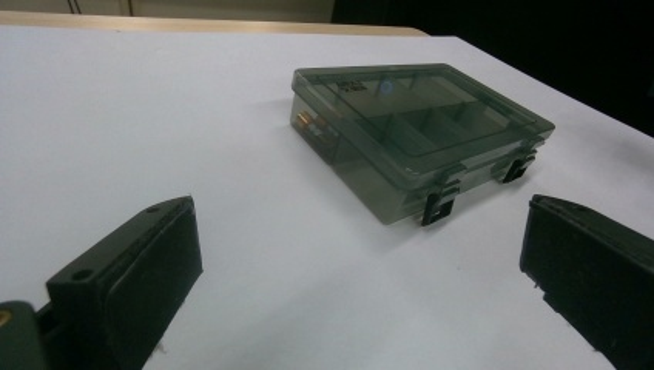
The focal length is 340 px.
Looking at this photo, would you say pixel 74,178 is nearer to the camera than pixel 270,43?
yes
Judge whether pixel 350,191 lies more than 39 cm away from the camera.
no
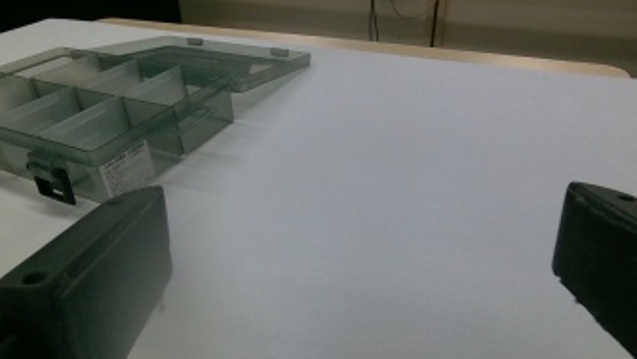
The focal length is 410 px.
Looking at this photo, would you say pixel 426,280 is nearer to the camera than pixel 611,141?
yes
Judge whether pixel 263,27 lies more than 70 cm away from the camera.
yes
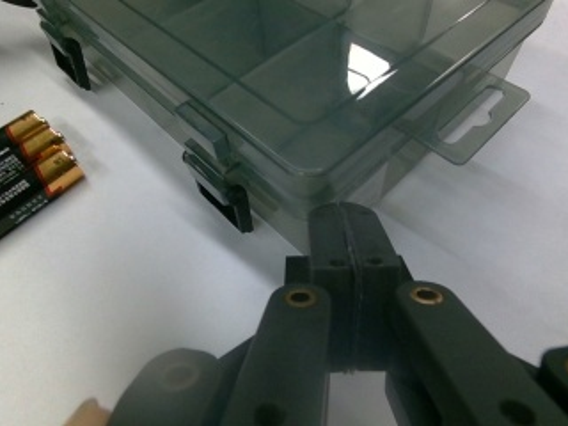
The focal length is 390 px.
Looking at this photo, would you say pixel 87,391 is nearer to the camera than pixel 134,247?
yes
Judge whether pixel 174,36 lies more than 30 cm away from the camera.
no
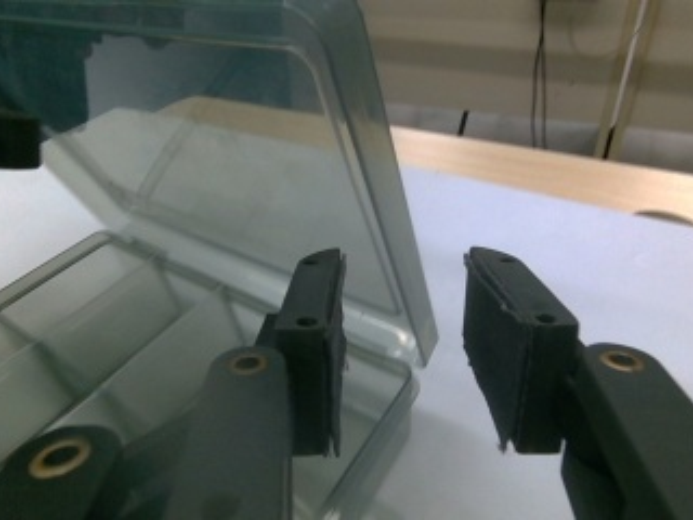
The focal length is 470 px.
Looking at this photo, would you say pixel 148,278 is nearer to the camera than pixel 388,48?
yes
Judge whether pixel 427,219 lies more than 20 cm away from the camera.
yes
